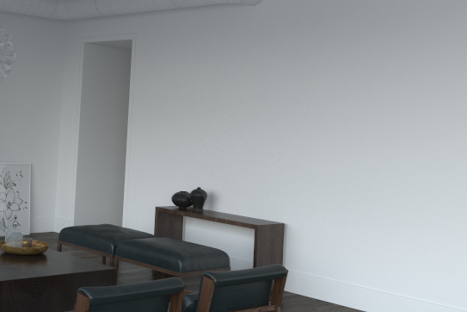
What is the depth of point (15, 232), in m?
5.949
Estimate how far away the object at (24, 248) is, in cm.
603.6
